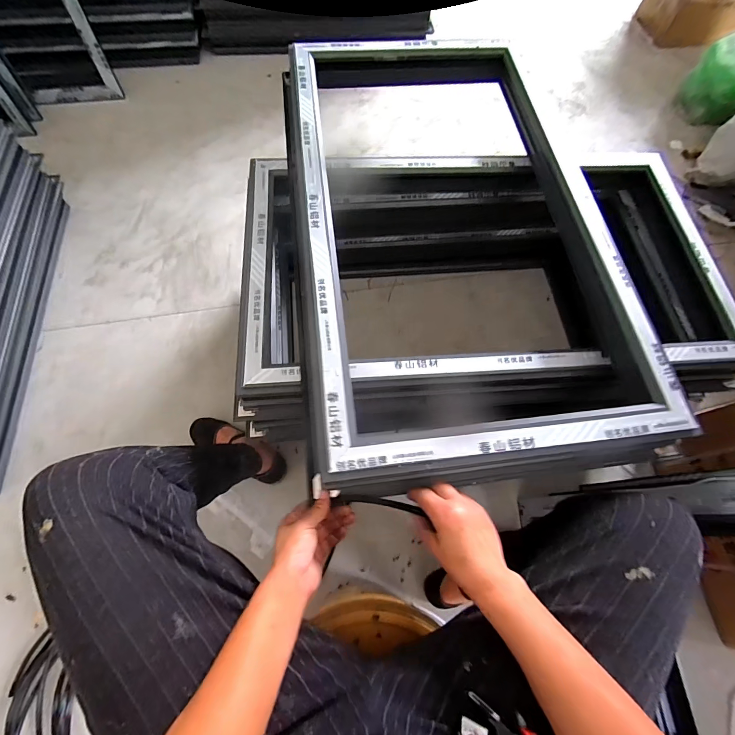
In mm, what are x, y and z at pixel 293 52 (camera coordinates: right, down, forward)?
(-148, -631, 731)

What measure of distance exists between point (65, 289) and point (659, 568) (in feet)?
4.658

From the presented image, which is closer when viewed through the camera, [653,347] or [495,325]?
[653,347]

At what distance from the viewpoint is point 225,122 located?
1.414 m

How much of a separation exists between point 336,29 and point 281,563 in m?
1.863

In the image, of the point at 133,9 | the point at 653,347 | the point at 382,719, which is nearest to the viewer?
the point at 382,719

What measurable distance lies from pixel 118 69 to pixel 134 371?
1.185 metres

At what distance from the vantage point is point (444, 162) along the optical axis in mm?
743

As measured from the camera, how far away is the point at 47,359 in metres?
0.981

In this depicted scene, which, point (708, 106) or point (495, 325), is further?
point (708, 106)

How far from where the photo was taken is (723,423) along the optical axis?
78.2 cm

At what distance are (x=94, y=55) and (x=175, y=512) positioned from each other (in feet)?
5.373

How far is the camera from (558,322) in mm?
1061

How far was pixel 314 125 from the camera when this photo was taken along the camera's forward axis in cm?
65.8

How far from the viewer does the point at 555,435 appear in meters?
0.459

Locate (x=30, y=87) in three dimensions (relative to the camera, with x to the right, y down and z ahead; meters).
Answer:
(-1.167, -0.967, 1.264)

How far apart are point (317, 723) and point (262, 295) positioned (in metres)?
0.548

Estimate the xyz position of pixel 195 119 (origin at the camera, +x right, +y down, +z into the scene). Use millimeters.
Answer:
(-660, -953, 1405)

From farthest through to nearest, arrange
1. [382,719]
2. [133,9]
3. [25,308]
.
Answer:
1. [133,9]
2. [25,308]
3. [382,719]

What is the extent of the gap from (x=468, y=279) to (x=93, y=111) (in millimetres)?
1509

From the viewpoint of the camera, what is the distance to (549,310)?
1.081 m

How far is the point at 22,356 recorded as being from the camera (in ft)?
3.053

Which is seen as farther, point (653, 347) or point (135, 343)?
point (135, 343)
